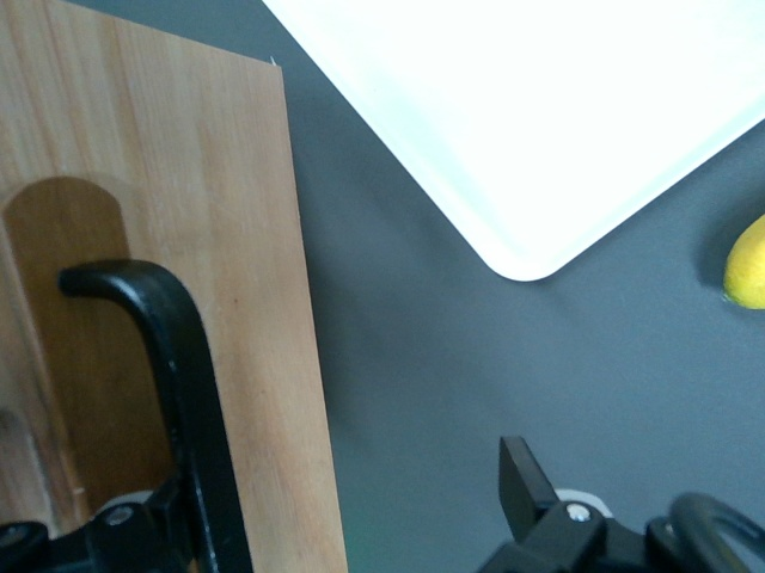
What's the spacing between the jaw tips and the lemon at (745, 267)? 238 mm.
